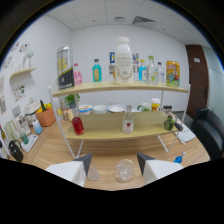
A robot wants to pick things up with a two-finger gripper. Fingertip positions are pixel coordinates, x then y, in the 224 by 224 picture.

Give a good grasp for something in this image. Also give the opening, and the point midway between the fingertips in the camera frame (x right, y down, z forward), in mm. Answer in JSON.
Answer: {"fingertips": [[114, 166], [135, 175]], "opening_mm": 90, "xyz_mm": [47, 220, 272]}

